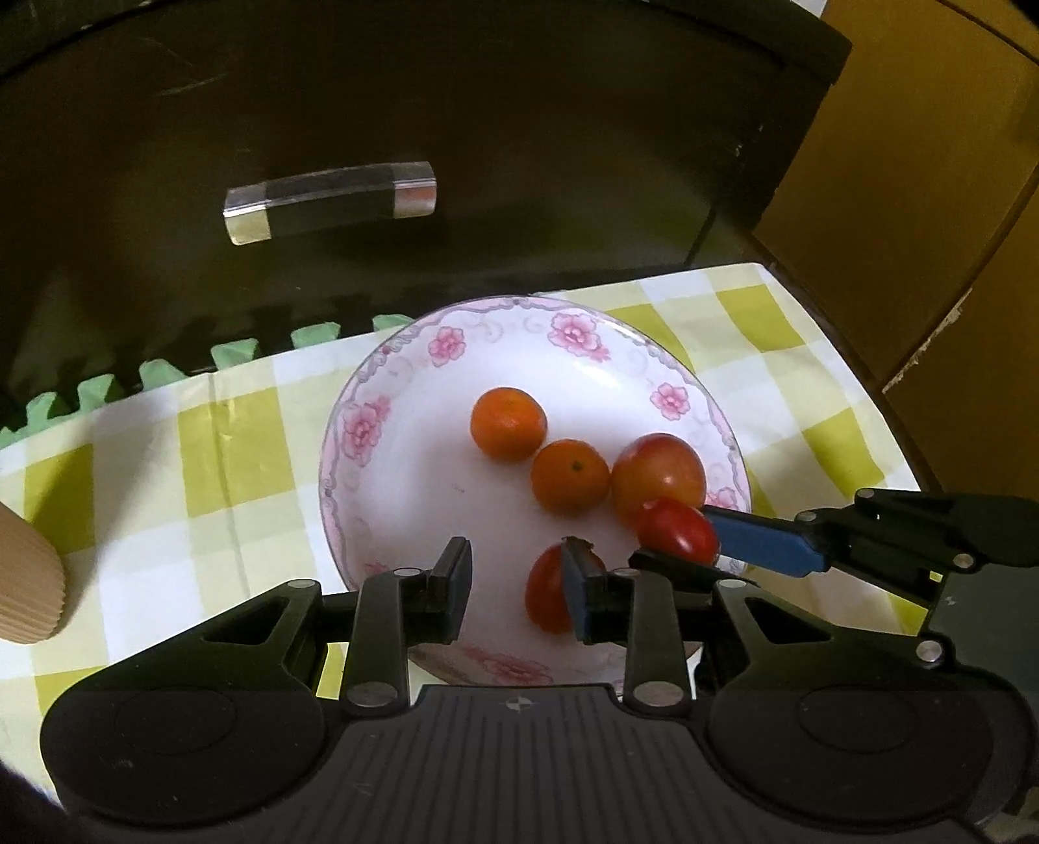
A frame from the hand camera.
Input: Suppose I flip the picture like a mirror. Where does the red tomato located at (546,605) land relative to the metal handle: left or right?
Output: left
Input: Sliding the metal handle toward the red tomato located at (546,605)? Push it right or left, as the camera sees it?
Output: right
